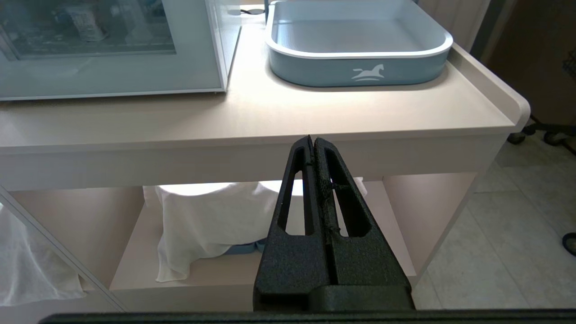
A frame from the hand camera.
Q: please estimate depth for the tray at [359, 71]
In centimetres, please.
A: 50 cm, roughly.
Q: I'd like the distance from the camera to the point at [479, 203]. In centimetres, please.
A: The depth is 142 cm.
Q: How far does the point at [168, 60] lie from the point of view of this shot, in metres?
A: Maybe 0.45 m.
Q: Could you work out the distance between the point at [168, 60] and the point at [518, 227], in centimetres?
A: Best guess: 159 cm.
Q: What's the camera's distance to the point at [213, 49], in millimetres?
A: Maybe 442 mm.
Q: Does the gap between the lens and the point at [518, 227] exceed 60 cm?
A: yes
